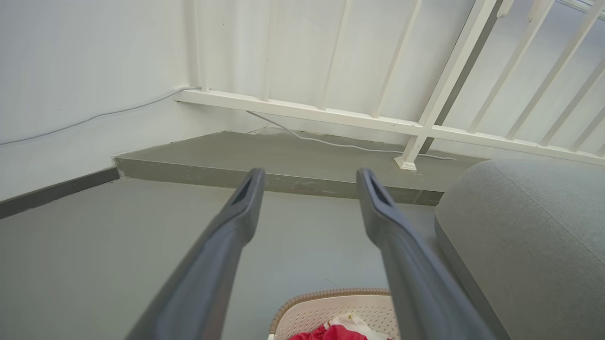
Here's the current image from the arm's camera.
- Checking: how far is the white wall seen at (70, 71) from my camera right now?
A: 12.1 cm
B: 49.0 cm
C: 24.4 cm
D: 6.0 cm
- B: 49.0 cm
- How far away does the spot at (407, 255) sit from the point where this was shot?
A: 6.7 cm
B: 2.5 cm
C: 4.1 cm
- A: 6.7 cm
- Can you tell how far the basket seen at (321, 312) is from the camera?
A: 64.2 cm
B: 98.2 cm
C: 150.3 cm
D: 41.9 cm
- D: 41.9 cm
